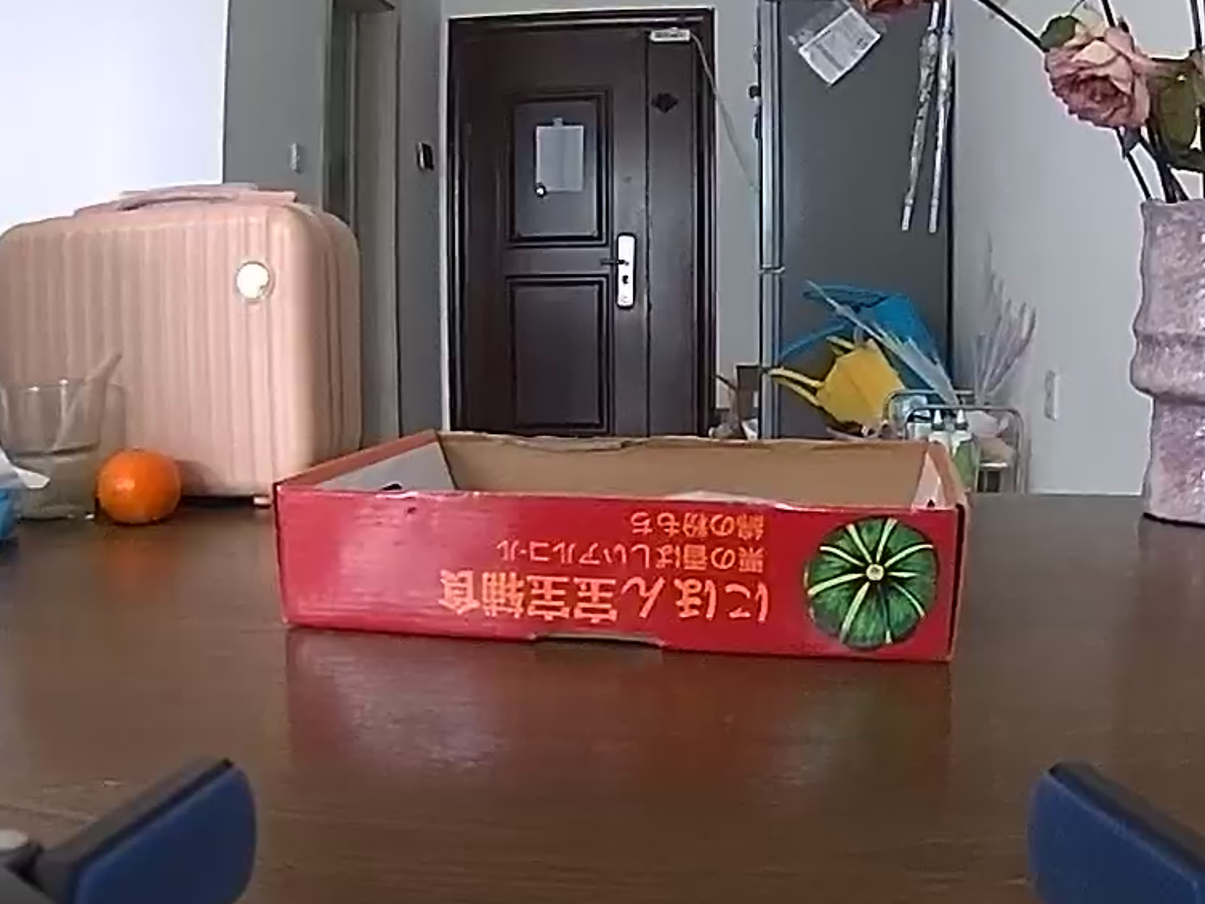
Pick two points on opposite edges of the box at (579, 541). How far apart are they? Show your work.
True span ≈ 32.2 cm
Edge pixels: (278, 534), (962, 552)
Span in pixels = √((962 - 278)² + (552 - 534)²) = 684 px
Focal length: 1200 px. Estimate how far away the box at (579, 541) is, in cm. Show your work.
Distance from the camera = focal length × true span / span in pixels = 1200 × 32.2 / 684 = 56.5 cm
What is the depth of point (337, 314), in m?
0.943
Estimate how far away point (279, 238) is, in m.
0.864
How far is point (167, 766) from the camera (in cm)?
39.8
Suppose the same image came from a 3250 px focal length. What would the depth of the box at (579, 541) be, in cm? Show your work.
Distance from the camera = focal length × true span / span in pixels = 3250 × 32.2 / 684 = 153.0 cm
